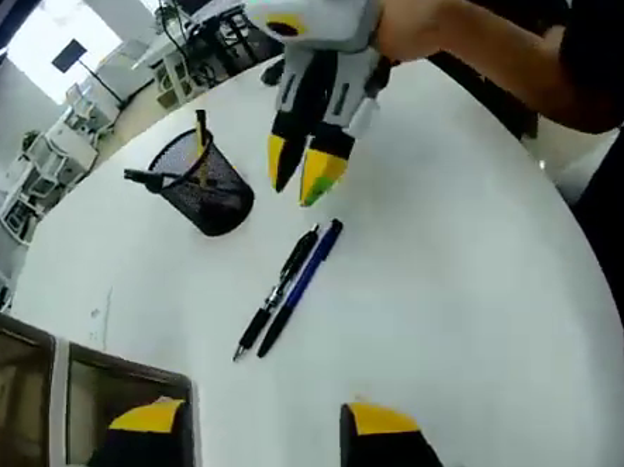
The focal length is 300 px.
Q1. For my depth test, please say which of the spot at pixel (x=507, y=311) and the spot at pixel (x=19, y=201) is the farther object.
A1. the spot at pixel (x=19, y=201)

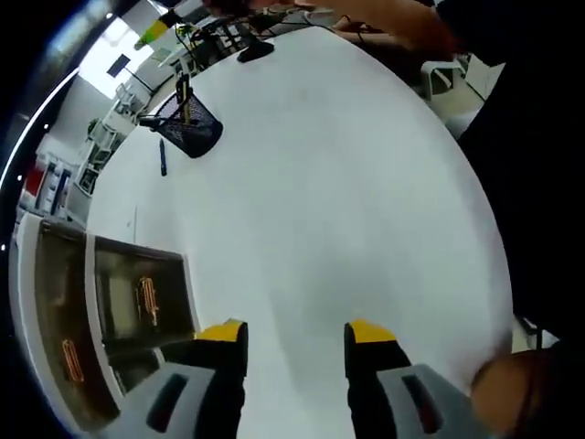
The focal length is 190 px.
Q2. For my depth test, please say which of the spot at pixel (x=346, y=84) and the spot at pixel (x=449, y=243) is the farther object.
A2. the spot at pixel (x=346, y=84)

